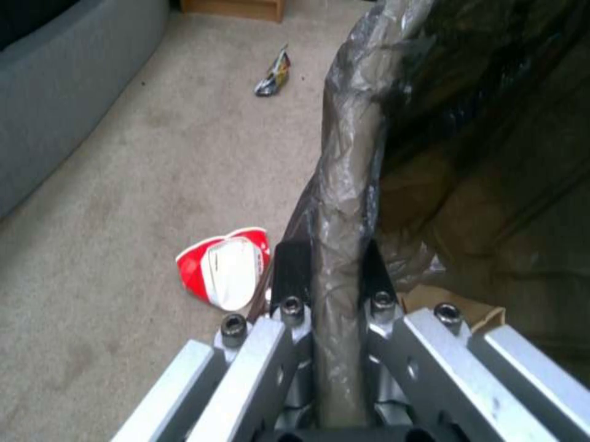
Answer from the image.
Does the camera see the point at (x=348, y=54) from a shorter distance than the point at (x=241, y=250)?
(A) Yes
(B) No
(A)

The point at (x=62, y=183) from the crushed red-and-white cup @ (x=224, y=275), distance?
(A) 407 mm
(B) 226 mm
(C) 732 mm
(A)

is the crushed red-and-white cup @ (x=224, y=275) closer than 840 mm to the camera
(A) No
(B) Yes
(B)

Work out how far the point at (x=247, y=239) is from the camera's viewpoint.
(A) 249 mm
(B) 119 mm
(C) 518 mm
(C)

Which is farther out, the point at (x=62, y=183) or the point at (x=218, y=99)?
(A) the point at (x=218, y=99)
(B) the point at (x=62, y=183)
(A)

